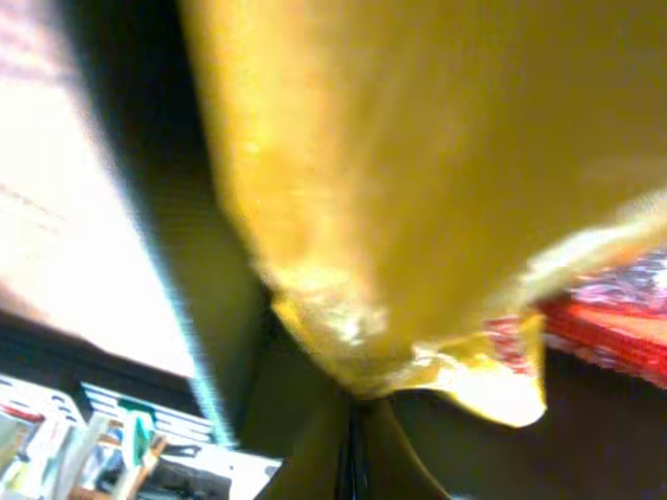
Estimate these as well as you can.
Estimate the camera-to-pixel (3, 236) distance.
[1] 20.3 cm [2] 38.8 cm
1
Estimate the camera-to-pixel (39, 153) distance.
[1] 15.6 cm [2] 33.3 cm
1
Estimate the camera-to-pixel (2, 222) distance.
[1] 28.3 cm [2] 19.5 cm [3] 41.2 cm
2
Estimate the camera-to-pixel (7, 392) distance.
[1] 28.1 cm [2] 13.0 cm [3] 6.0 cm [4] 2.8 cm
1
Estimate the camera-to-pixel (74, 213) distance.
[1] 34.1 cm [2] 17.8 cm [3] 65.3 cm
2
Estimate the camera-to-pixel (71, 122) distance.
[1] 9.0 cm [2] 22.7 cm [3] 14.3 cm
3
